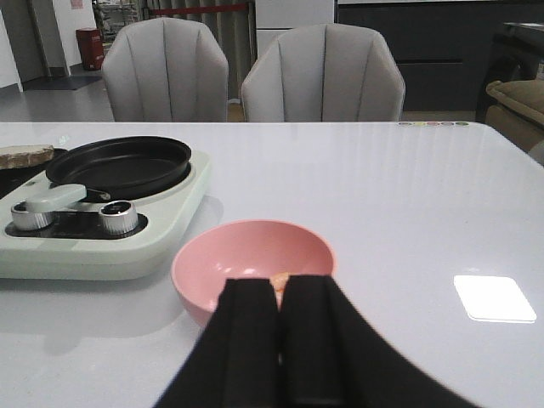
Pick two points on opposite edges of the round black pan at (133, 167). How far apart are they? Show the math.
Actual size ~ 15.6 cm
Edge pixels: (47, 176), (188, 162)
Apparent size = sqrt((188 - 47)**2 + (176 - 162)**2) = 142 px
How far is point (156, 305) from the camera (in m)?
0.38
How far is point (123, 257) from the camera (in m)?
0.36
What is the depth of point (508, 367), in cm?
31.0
